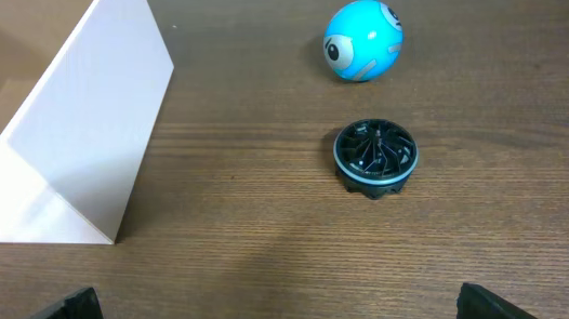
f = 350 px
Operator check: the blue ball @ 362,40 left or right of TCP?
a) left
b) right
b)
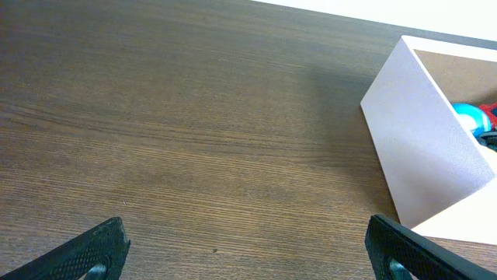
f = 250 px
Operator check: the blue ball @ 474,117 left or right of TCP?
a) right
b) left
a)
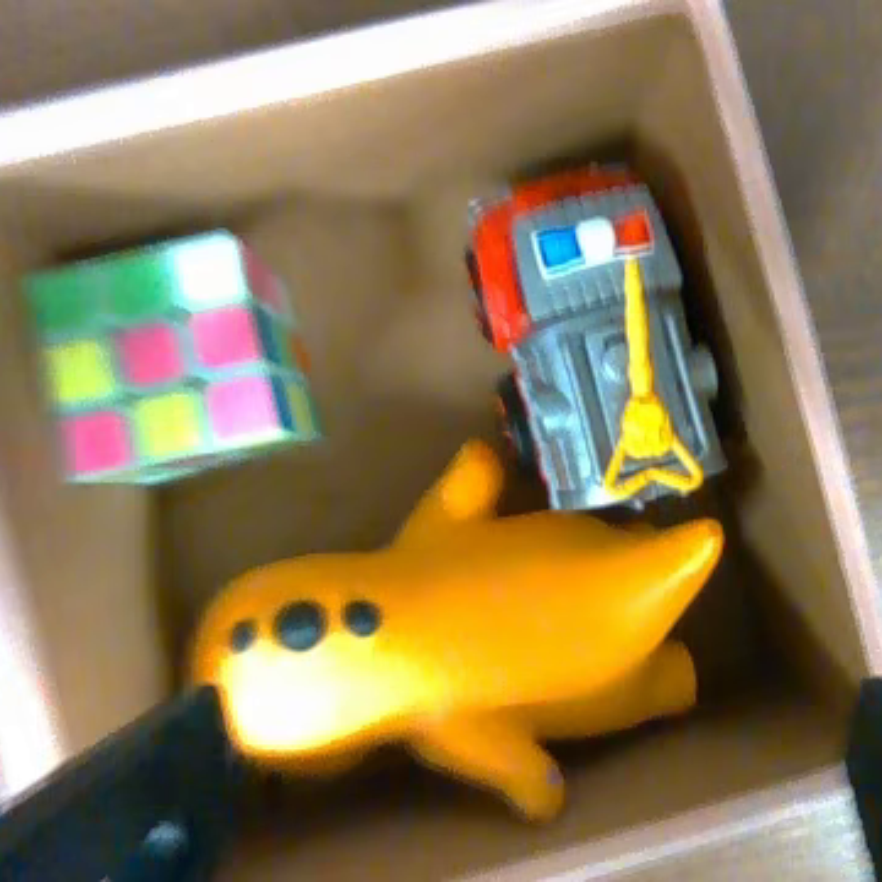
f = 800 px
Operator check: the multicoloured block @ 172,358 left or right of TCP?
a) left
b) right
a)
